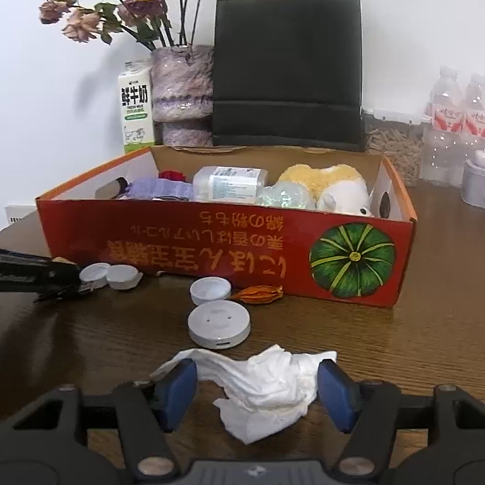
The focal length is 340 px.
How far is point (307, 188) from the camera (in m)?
0.353
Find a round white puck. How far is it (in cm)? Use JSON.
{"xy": [219, 324], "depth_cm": 21.8}
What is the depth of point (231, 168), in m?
0.412
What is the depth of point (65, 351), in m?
0.207
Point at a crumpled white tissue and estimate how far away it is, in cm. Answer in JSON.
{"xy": [262, 383], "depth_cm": 14.4}
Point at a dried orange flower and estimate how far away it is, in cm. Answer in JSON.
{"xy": [260, 294], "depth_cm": 24.7}
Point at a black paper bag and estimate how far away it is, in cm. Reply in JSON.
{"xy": [286, 69], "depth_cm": 47.3}
